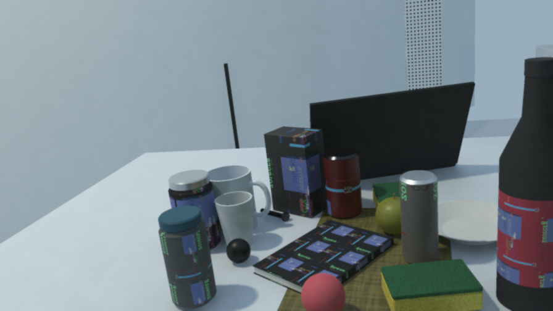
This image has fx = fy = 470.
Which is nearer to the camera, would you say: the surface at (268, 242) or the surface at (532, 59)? surface at (532, 59)
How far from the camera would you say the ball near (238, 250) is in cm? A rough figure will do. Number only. 75
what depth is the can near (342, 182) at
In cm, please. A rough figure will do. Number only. 86
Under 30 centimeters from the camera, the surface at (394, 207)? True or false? false
